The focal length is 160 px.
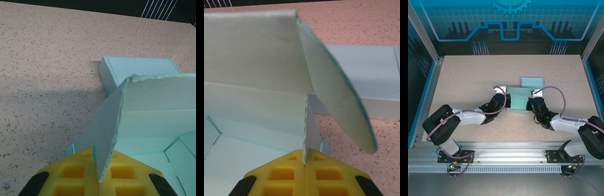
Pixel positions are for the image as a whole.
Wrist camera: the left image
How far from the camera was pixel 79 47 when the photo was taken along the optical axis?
1.132 ft

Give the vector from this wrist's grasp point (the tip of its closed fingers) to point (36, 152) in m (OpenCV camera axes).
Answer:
(-0.076, 0.032, 0.099)

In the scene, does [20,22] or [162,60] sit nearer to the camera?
[162,60]

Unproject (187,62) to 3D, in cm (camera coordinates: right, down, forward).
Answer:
(24.1, -9.6, 42.8)

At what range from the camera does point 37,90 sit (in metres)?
0.249

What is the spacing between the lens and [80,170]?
0.070m

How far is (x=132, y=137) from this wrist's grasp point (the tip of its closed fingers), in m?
0.084

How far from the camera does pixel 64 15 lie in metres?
0.418

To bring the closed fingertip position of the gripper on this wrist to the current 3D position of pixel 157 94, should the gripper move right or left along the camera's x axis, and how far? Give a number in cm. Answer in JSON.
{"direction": "right", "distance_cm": 3.0}

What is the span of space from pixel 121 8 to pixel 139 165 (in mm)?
529

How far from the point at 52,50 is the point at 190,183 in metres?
0.312

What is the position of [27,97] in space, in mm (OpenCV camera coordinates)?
(-105, -1, 236)

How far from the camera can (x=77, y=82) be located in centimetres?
28.0

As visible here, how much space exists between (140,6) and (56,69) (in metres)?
0.394

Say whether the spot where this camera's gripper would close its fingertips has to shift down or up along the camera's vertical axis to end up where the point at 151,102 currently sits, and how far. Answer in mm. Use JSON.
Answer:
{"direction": "up", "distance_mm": 31}

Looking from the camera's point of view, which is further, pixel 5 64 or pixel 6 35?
pixel 6 35

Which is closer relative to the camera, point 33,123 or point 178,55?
point 33,123

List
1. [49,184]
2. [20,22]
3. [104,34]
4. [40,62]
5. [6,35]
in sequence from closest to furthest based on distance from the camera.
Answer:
[49,184] < [40,62] < [6,35] < [20,22] < [104,34]

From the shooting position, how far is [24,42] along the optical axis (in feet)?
1.021

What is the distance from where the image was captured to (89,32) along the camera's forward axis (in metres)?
0.395

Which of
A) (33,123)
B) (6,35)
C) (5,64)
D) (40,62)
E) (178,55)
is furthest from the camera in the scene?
(178,55)

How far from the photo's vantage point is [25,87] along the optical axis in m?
0.245

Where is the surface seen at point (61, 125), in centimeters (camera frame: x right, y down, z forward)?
(-5.1, 3.8, 22.3)

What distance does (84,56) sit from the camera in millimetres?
332

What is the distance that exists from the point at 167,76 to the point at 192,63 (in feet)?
1.450

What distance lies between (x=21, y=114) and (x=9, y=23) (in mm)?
234

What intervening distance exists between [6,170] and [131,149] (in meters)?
0.148
